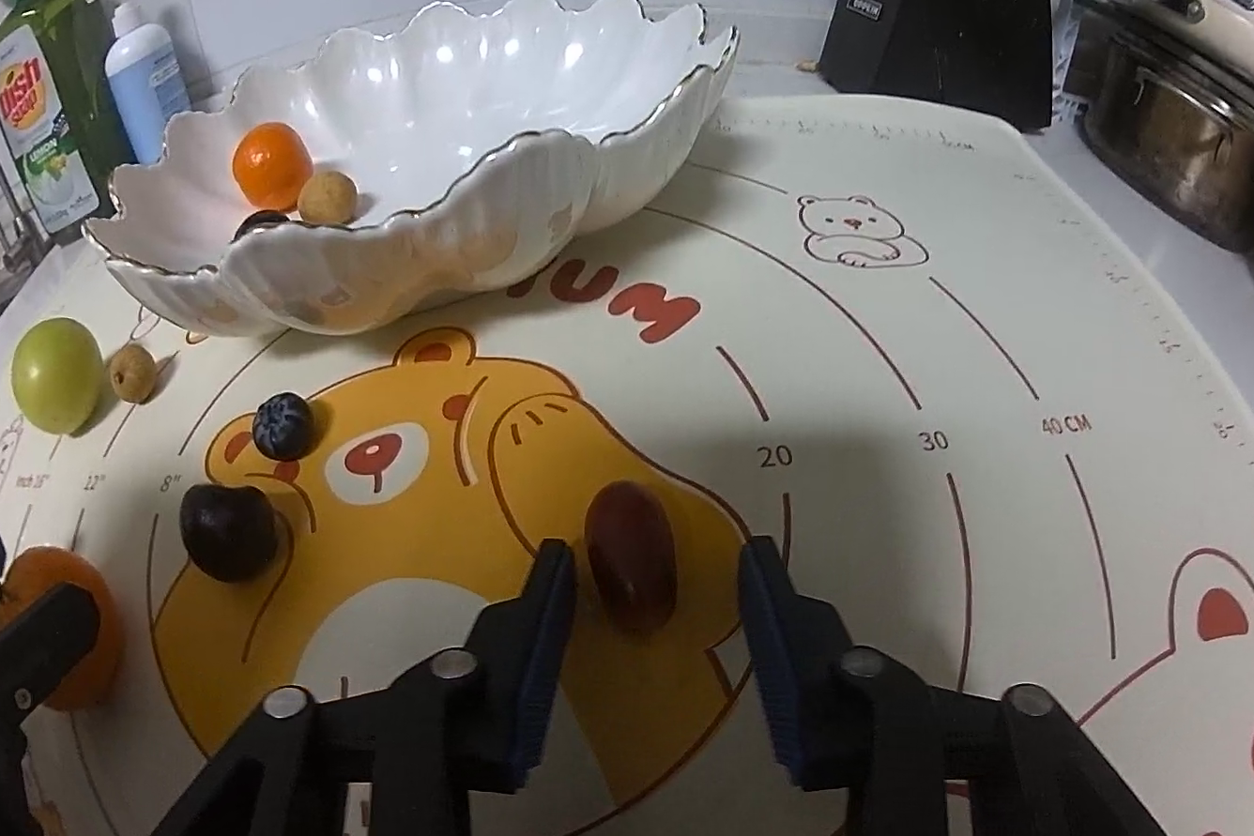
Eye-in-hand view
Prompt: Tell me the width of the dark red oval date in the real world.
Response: 1.9 cm.

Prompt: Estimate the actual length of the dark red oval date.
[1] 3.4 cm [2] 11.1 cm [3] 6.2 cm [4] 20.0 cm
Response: 1

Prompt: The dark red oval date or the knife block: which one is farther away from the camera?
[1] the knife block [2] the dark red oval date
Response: 1

